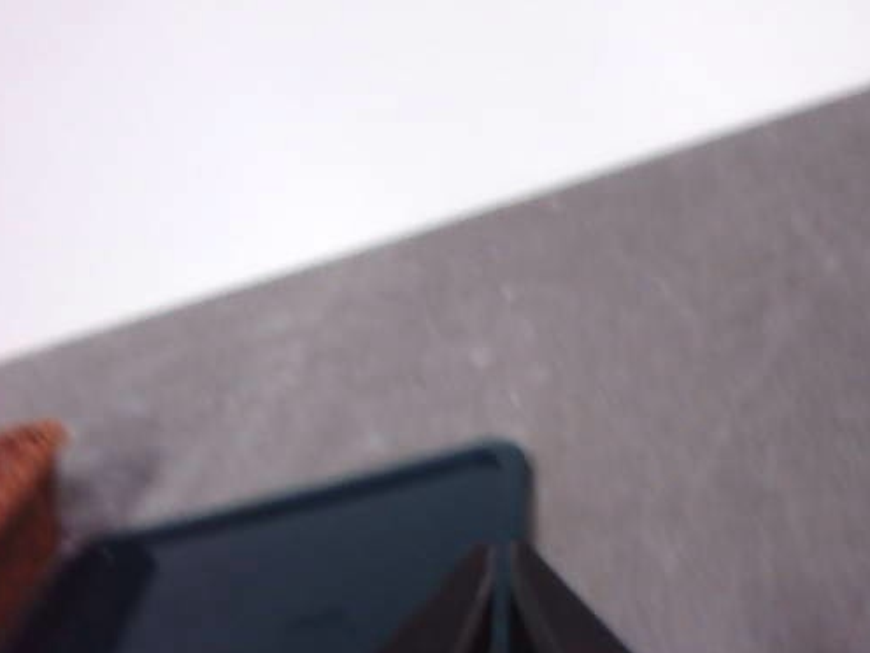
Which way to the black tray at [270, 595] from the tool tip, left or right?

left

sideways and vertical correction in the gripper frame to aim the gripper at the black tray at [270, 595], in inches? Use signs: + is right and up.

[-4.1, -6.0]

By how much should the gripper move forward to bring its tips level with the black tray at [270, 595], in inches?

7.7

